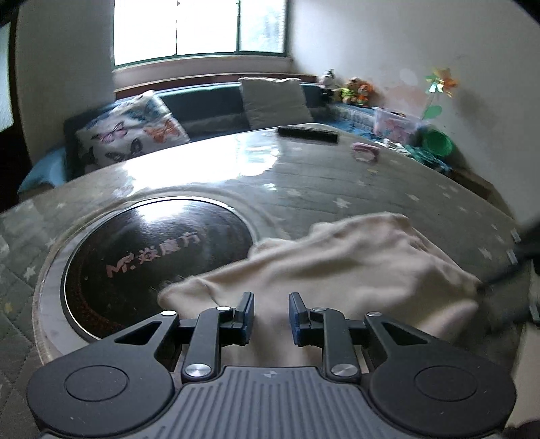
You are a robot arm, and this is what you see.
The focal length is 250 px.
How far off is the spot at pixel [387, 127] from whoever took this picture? about 1.696 m
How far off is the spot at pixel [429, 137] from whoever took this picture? about 1.543 m
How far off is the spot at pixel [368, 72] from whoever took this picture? about 1.855 m
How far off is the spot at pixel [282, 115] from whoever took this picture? about 1.899 m
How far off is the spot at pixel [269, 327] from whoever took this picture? about 0.155 m
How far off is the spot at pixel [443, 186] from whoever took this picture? about 0.437 m
